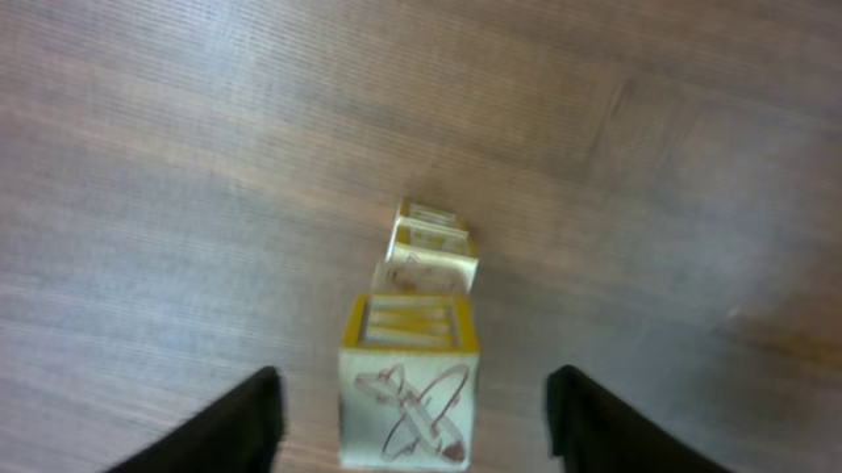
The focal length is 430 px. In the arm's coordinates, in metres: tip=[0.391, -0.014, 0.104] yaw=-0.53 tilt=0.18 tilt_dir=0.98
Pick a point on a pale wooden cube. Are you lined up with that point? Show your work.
Pale wooden cube: pixel (404, 380)
Spot straight below the gripper: (417, 388)
Offset right in the picture ≈ -0.003 m
Offset up in the picture ≈ 0.004 m
Picture right, in the arm's axes = (cos(yaw), sin(yaw)) = (cos(-0.53), sin(-0.53)) = (0.863, -0.506)
Picture up, in the arm's axes = (-sin(yaw), cos(yaw)) = (0.506, 0.863)
Move = offset right × picture right + offset up × picture up = -0.003 × (0.863, -0.506) + 0.004 × (0.506, 0.863) = (-0.001, 0.005) m
New position = tip + move = (0.391, -0.014) + (-0.001, 0.005) = (0.390, -0.009) m
Length of the move = √((-0.001)² + 0.005²) = 0.005 m
Lined up (within 0.02 m)? 0.005 < 0.02, so yes
